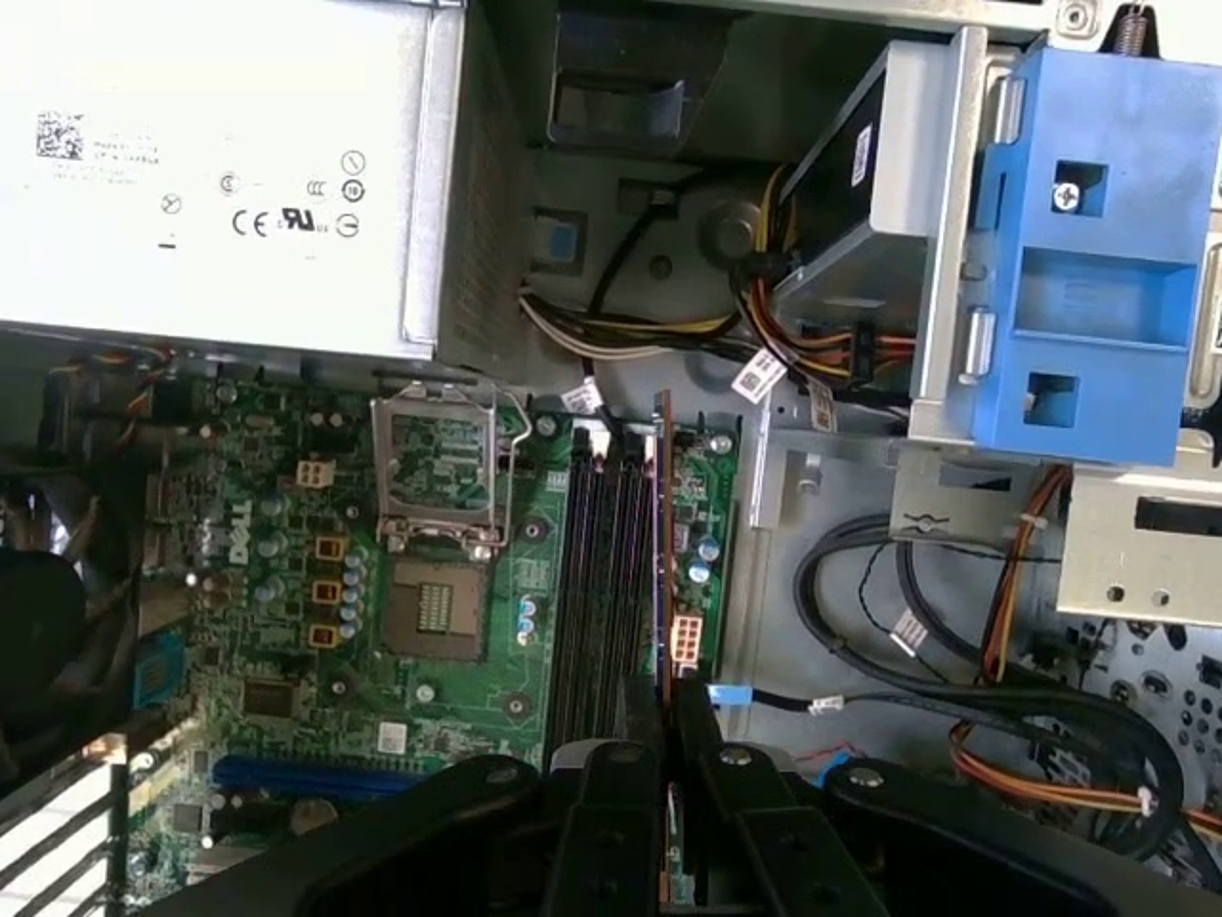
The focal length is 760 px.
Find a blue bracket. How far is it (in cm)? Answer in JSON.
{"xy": [1093, 205], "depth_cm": 15.5}
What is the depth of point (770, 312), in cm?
27.4
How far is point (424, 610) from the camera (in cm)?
31.5
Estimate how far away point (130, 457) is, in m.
0.26
